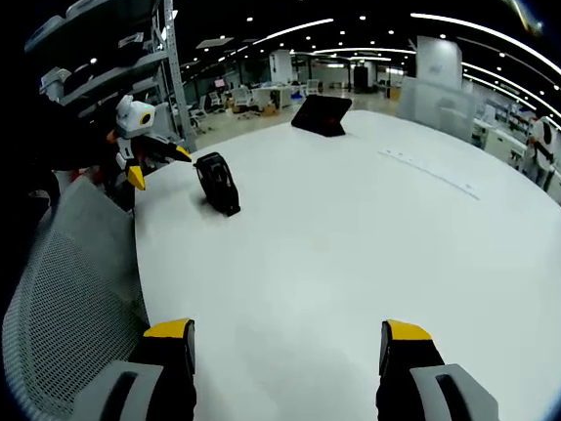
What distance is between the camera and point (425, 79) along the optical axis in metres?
0.753

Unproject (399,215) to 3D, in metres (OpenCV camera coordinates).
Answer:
(0.173, 0.006, 0.268)

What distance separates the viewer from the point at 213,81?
5.161 meters

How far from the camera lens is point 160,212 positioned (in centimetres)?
35.3

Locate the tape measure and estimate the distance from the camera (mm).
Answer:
(217,182), 329 mm

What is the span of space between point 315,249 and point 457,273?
188mm

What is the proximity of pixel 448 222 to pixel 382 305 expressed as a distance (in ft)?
0.615

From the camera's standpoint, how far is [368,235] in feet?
0.806

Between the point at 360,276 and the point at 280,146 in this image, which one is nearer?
the point at 360,276

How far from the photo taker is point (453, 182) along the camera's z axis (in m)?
0.322

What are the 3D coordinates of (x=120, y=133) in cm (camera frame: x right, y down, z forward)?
(-30.4, -15.0, 28.6)

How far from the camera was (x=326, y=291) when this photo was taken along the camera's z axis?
7.66 inches

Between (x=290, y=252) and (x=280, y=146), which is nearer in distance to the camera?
(x=290, y=252)

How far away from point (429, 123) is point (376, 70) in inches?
225.43

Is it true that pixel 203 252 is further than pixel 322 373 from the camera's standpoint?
Yes

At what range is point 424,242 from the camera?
220 millimetres

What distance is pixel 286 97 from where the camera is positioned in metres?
4.209

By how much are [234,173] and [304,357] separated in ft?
1.217
